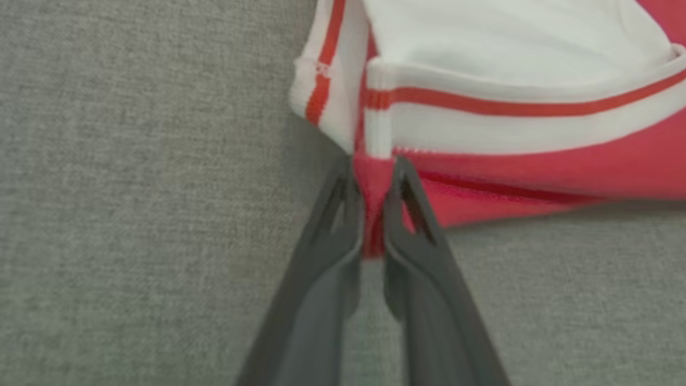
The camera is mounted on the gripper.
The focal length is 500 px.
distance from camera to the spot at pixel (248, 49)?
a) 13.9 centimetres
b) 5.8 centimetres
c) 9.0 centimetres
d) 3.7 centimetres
a
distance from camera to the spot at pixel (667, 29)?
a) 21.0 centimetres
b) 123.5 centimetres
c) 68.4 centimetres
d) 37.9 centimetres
a
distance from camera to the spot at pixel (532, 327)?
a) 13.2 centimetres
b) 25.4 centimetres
a
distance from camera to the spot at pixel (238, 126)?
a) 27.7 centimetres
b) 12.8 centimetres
b
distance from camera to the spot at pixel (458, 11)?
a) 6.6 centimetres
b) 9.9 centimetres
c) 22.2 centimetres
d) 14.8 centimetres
d
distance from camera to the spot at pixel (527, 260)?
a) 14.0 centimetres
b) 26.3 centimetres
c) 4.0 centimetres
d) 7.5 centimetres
a
